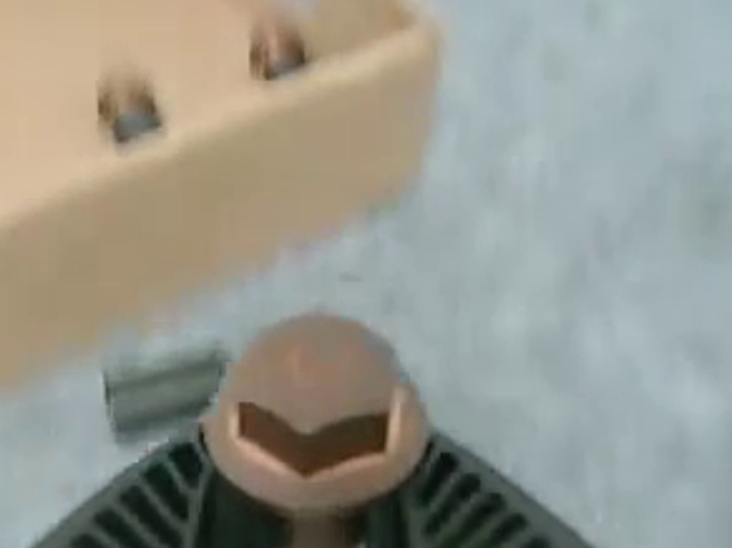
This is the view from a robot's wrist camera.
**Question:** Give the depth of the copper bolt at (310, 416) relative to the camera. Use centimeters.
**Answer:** 10.4 cm.

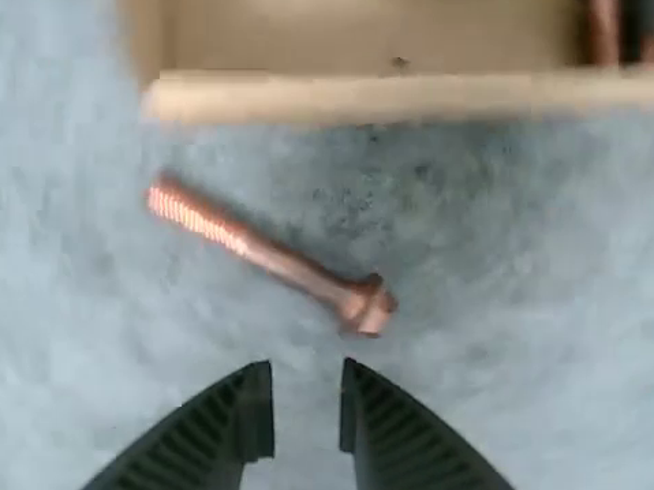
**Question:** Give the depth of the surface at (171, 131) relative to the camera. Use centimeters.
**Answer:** 13.8 cm.

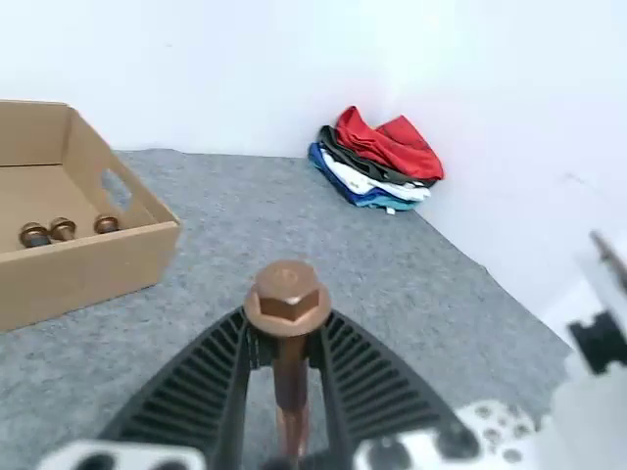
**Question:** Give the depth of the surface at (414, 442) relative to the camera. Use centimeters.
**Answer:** 7.4 cm.

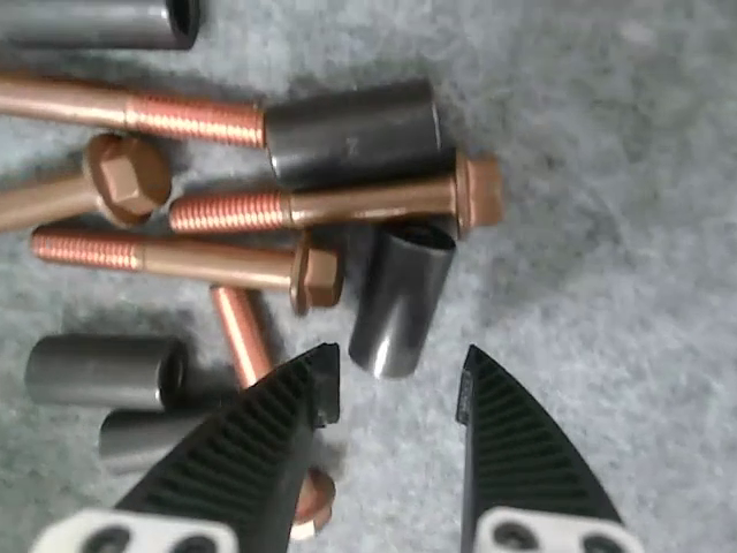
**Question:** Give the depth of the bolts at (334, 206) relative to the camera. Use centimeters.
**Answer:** 12.0 cm.

